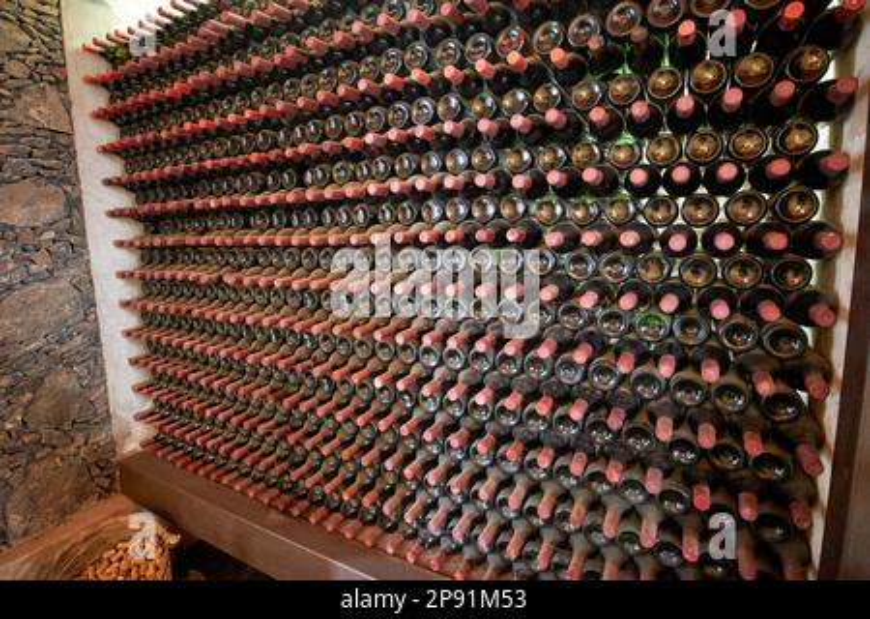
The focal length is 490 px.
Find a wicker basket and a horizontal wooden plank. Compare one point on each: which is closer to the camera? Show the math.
Wicker basket: pixel (122, 552), depth ~ 166.1 cm
Horizontal wooden plank: pixel (256, 527), depth ~ 142.9 cm
Compare the depths: 142.9 < 166.1
Closer: horizontal wooden plank
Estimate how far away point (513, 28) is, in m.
1.033
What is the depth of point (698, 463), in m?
1.016
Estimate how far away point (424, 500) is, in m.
1.279
